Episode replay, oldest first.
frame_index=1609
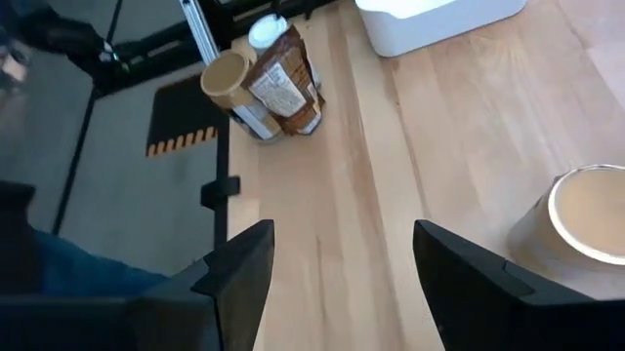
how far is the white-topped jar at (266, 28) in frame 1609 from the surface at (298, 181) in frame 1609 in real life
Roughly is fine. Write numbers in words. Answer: seven inches
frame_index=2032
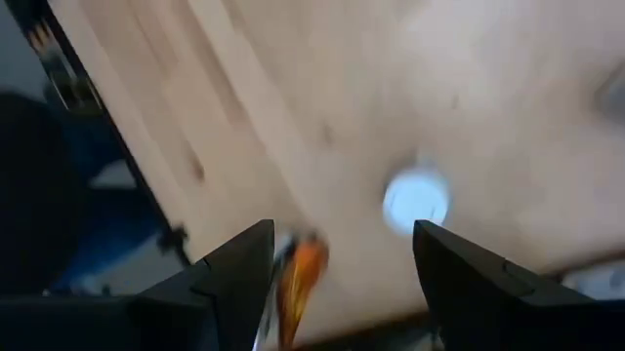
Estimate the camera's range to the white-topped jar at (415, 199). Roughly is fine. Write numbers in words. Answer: nine inches
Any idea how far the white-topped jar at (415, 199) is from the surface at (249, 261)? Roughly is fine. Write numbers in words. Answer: seven inches
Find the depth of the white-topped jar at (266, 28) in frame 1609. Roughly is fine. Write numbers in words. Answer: thirteen inches
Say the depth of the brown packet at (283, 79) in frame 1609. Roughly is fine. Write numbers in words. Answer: thirteen inches
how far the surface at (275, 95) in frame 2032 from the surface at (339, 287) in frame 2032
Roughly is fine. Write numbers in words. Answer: nine inches
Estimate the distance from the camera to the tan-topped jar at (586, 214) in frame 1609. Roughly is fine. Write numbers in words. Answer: seven inches
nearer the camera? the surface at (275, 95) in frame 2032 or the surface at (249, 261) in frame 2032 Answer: the surface at (249, 261) in frame 2032
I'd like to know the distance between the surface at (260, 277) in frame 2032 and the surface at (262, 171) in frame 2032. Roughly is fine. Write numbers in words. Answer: twelve inches
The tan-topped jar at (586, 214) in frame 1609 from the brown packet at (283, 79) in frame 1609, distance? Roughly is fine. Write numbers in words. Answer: ten inches
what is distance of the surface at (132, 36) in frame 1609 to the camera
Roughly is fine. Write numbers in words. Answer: eighty-nine inches
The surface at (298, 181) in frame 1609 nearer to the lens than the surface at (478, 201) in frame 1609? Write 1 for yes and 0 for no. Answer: 0
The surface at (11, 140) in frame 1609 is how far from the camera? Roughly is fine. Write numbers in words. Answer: ninety-three inches
